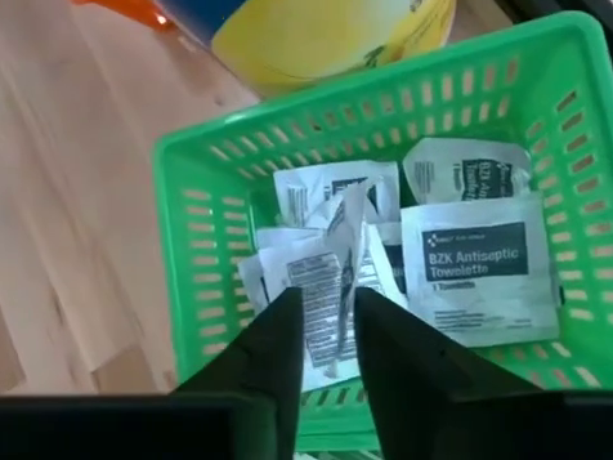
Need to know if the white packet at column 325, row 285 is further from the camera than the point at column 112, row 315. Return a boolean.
false
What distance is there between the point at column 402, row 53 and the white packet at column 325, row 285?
about 3.4 inches
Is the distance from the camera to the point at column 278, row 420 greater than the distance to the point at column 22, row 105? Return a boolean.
false
